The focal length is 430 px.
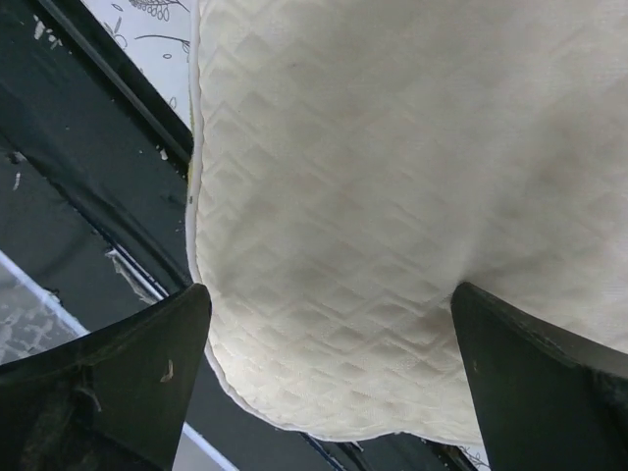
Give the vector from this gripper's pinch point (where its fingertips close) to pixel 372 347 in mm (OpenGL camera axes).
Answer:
(15, -21, -3)

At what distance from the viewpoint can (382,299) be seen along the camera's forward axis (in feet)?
0.48

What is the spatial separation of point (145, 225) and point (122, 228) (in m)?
0.01

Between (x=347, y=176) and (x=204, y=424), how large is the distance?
21.6cm

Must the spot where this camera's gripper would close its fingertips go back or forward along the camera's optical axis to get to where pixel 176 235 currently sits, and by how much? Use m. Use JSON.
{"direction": "forward", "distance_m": 0.085}

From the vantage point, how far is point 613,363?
2.88 inches

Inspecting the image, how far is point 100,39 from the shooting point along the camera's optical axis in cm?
20.6

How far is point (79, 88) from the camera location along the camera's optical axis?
8.45 inches

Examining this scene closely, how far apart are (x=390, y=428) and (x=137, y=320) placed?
111 millimetres

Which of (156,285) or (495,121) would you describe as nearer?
(495,121)

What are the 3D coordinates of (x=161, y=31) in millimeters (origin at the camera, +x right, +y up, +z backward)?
(-71, 95, -201)

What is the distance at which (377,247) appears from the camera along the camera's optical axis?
0.14 meters

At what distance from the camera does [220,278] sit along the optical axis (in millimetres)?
154

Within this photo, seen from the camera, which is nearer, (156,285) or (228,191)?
(228,191)

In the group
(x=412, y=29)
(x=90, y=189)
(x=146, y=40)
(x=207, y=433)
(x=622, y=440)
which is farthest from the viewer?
(x=207, y=433)

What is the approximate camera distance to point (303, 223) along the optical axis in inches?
5.60

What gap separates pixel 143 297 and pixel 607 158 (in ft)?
0.77

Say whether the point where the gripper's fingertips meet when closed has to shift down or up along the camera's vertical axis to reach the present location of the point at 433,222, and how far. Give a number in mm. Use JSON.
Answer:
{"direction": "up", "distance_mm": 24}

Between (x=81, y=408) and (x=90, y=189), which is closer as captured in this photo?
(x=81, y=408)

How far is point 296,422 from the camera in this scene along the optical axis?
0.17 metres

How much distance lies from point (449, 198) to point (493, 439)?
0.07 metres

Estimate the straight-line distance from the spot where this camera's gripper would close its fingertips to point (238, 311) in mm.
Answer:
35

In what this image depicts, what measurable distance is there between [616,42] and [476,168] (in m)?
0.05

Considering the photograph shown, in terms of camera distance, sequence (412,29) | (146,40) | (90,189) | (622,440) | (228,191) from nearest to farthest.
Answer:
(622,440) < (412,29) < (228,191) < (146,40) < (90,189)

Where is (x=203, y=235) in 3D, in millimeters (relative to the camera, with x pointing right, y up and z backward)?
(-39, 0, -152)

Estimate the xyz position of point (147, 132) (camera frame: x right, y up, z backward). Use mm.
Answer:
(-84, 52, -217)

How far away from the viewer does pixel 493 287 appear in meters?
0.14
